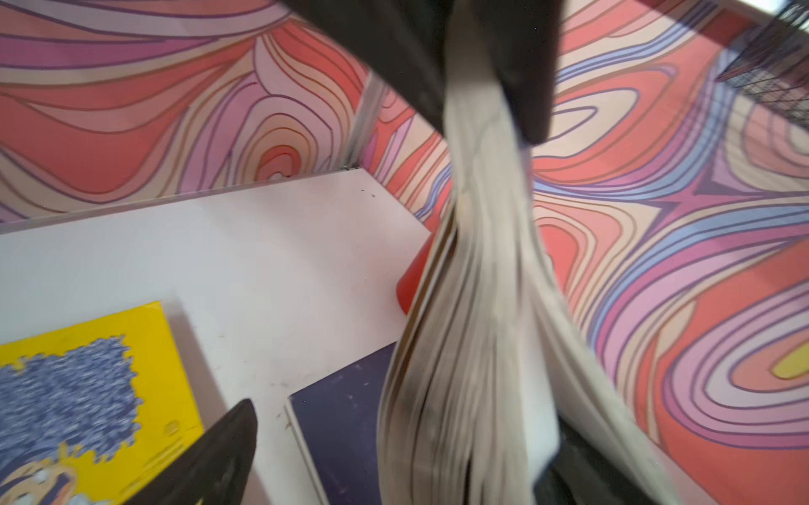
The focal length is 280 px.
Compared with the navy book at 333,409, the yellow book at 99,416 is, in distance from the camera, closer.
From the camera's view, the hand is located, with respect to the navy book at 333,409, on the right.
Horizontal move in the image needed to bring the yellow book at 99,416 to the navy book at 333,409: right.
